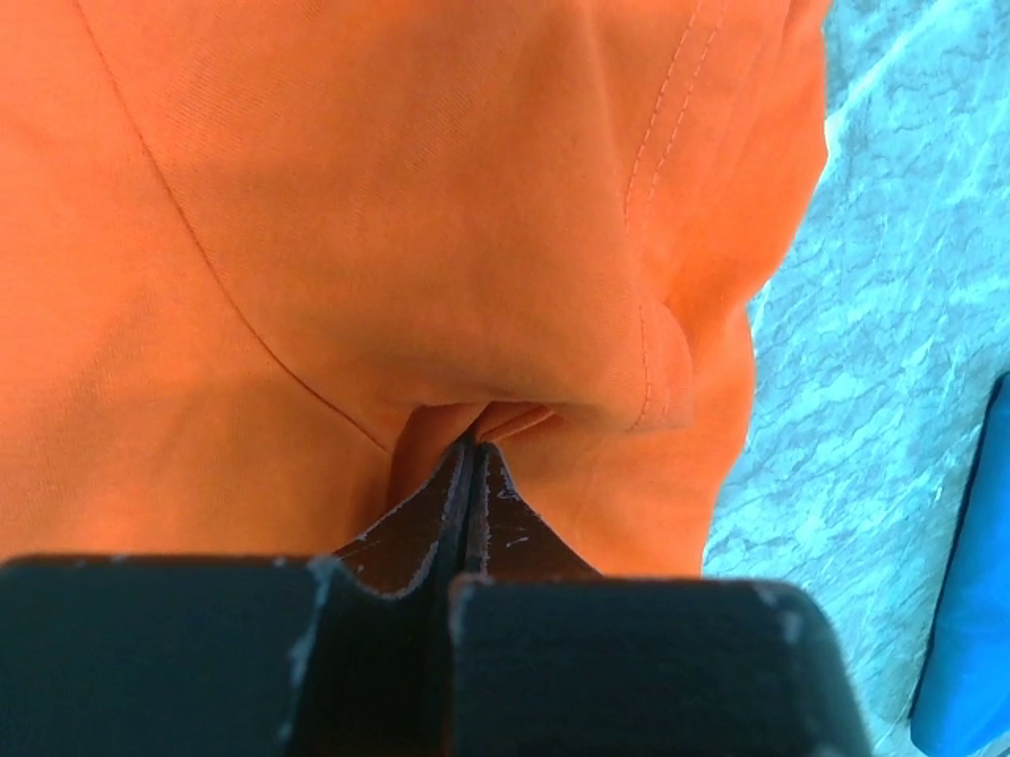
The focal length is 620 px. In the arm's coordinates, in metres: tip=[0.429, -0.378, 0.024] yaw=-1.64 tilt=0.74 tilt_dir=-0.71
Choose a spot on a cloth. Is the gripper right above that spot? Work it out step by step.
Cloth: at (317, 237)
Spot straight below the gripper: (471, 450)
Gap right in the image ≈ -0.035 m
Gap up in the image ≈ 0.053 m
Image right, in the arm's axes = (cos(yaw), sin(yaw)) = (cos(-1.64), sin(-1.64)) = (-0.069, -0.998)
Image up, in the arm's axes = (-sin(yaw), cos(yaw)) = (0.998, -0.069)
Move = gap right × image right + gap up × image up = -0.035 × (-0.069, -0.998) + 0.053 × (0.998, -0.069) = (0.055, 0.031) m
Goal = tip + move = (0.429, -0.378) + (0.055, 0.031) = (0.484, -0.347) m
Distance to move = √(0.055² + 0.031²) = 0.063 m
Lined up (within 0.02 m)? 0.063 ≥ 0.02, so no
